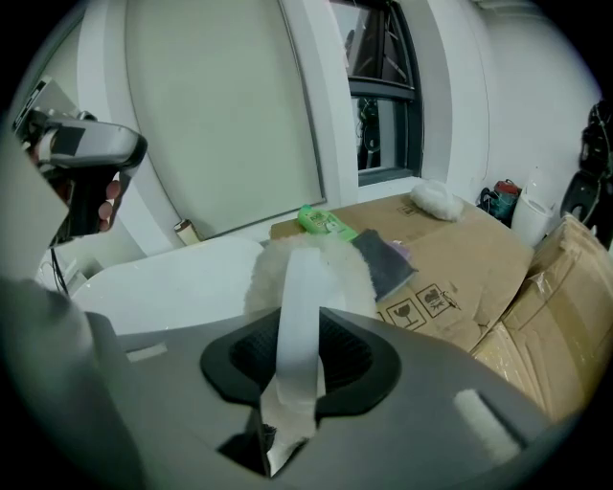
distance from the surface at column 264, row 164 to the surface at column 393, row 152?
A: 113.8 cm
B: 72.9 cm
A
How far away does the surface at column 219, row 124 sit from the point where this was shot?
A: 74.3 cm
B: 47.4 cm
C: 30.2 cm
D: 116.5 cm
B
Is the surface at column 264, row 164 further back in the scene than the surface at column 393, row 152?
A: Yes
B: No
B
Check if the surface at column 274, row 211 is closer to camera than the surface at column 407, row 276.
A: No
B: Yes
A
